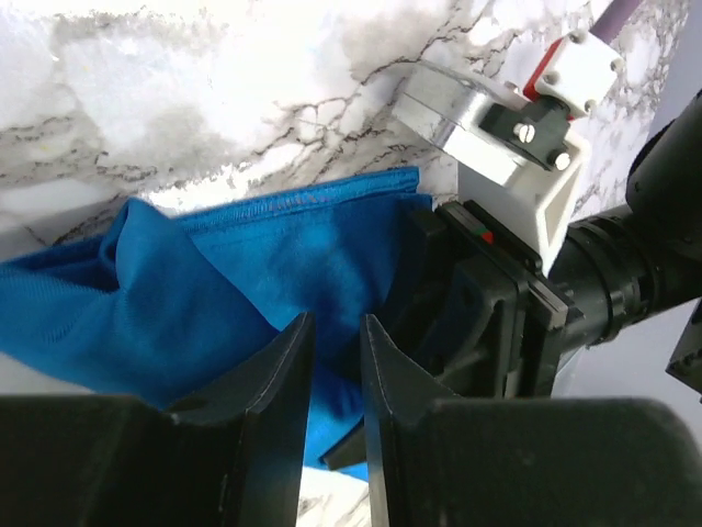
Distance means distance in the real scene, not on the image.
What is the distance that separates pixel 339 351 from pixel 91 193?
4.90 inches

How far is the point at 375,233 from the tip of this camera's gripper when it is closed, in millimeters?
61

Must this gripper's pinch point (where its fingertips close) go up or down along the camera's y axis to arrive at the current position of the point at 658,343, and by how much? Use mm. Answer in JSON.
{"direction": "down", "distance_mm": 94}

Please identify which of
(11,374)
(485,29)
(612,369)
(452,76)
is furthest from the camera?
(612,369)

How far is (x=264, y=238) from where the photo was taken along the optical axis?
0.157 metres

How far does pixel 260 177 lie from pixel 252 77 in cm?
3.2

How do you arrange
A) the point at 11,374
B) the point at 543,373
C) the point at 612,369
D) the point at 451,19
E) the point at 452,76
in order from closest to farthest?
the point at 11,374 < the point at 452,76 < the point at 543,373 < the point at 451,19 < the point at 612,369

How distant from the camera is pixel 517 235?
0.536ft

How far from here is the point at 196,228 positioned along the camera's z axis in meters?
0.136

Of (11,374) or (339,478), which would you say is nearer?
(11,374)

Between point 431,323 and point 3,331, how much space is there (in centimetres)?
15.2

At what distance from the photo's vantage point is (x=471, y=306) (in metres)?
0.158

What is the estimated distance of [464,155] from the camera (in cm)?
14.0

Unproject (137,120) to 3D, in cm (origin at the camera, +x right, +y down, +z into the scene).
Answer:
(-5.8, -3.9, 11.3)

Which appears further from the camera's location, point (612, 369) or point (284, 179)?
point (612, 369)

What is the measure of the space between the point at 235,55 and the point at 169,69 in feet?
0.068

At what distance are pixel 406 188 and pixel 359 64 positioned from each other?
0.205 ft

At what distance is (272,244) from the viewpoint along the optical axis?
16.0cm

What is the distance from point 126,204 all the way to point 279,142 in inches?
2.15

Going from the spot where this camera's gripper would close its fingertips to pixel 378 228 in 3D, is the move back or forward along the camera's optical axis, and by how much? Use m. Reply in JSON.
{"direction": "forward", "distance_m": 0.048}

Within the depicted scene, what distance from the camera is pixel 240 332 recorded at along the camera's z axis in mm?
138

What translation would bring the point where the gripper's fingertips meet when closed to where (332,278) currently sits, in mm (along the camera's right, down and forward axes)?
(-3, -15, 37)

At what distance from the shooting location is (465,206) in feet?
0.613

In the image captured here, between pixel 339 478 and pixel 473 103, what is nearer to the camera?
pixel 473 103

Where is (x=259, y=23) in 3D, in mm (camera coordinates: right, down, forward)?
(-28, -73, 128)

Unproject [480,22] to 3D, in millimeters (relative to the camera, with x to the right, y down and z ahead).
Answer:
(61, -119, 206)

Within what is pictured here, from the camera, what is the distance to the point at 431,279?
0.186 metres
